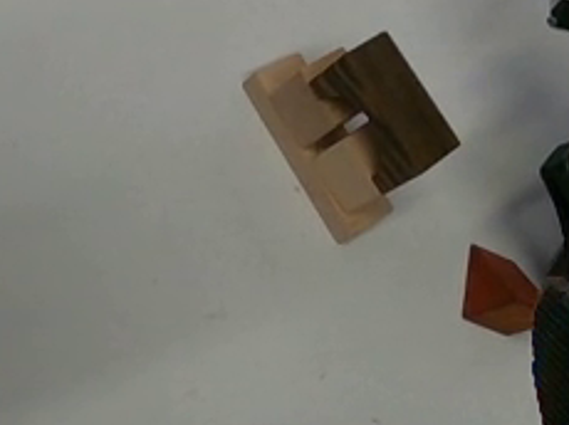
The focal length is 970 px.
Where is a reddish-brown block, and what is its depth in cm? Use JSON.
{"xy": [500, 295], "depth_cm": 49.0}
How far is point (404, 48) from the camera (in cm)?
52.5
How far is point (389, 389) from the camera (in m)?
0.450
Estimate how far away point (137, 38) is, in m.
0.447
